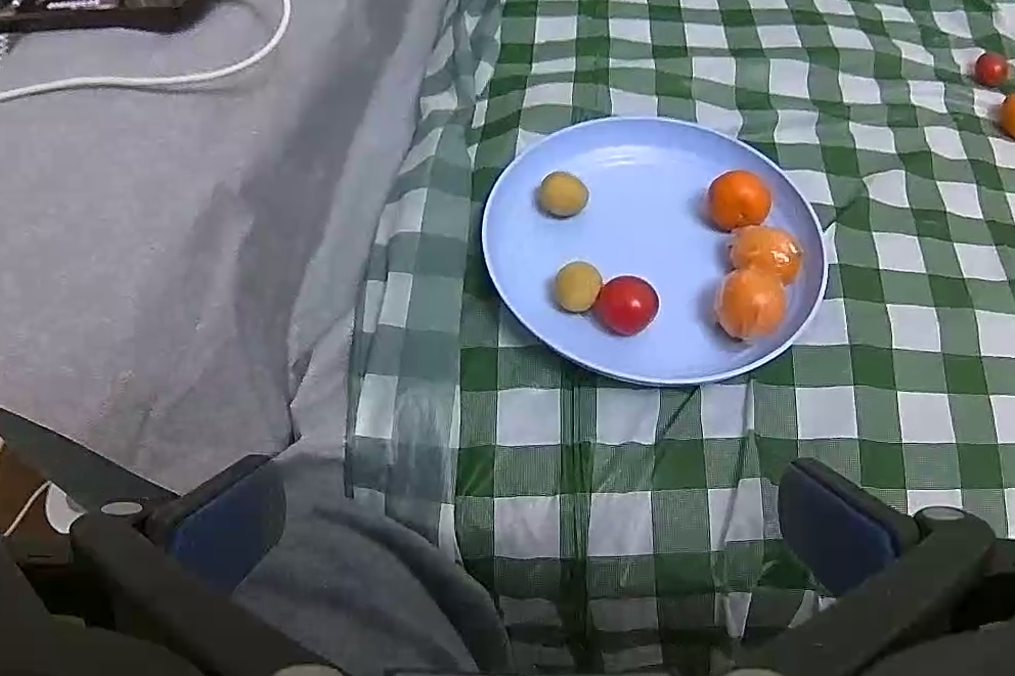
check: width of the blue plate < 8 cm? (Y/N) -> N.
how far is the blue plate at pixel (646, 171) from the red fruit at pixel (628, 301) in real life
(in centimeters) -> 11.6 cm.
